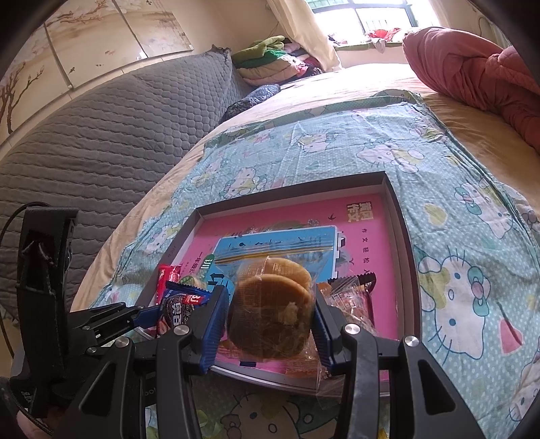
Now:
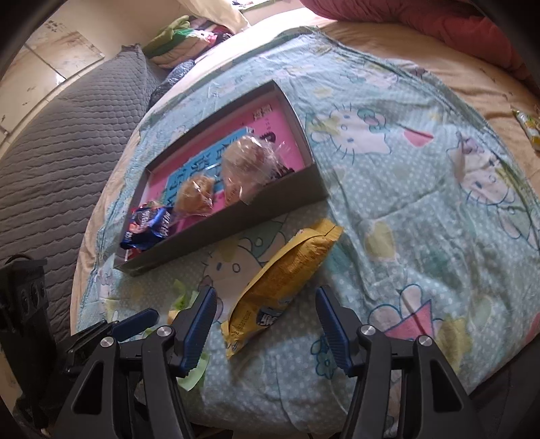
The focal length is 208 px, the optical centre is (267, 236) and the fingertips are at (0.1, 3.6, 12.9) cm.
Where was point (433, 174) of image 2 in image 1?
[499, 395]
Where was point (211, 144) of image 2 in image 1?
[283, 225]
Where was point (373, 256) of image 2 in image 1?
out of view
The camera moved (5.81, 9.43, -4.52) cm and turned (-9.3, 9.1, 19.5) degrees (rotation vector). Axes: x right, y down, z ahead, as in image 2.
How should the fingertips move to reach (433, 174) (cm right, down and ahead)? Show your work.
In image 1: (499, 395)
Lens distortion: too large to triangulate
Estimated depth ≈ 12.0 cm
Right of the camera ≈ 13.2 cm
Down from the camera ≈ -5.0 cm
Offset = (right, down, depth) - fingertips = (13.2, -5.0, 12.0) - (0.1, 3.6, 12.9) = (13.1, -8.6, -0.9) cm
Between the fingers? no
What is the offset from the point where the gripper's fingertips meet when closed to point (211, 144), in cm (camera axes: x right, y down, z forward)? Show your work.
In image 1: (283, 225)
Lens distortion: too large to triangulate
Estimated depth ≈ 29.8 cm
Right of the camera ≈ -9.0 cm
Down from the camera ≈ -14.6 cm
Offset = (right, down, depth) - fingertips = (-9.0, -14.6, 29.8) - (0.1, 3.6, 12.9) = (-9.1, -18.2, 16.9) cm
Between the fingers? no
